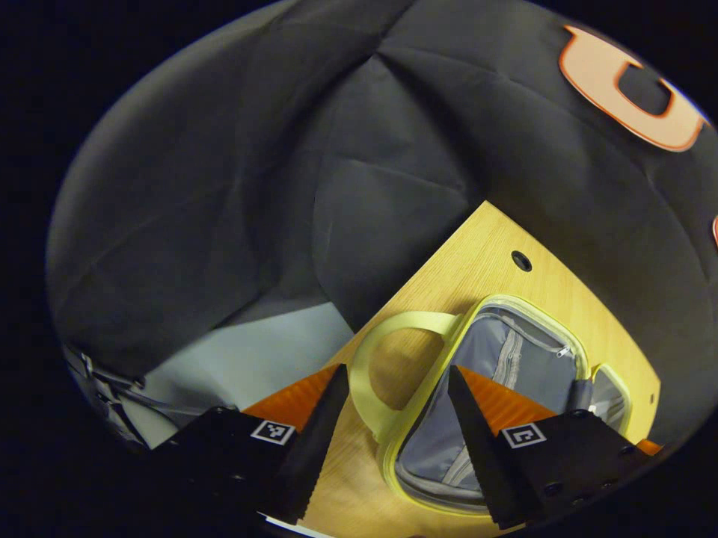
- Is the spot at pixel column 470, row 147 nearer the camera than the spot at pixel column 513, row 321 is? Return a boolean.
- false
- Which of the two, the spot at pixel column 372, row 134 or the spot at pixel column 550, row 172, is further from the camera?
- the spot at pixel column 372, row 134
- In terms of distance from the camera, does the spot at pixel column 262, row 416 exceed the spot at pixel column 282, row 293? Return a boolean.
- false
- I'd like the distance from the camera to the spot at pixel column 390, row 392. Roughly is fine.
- roughly 216 mm
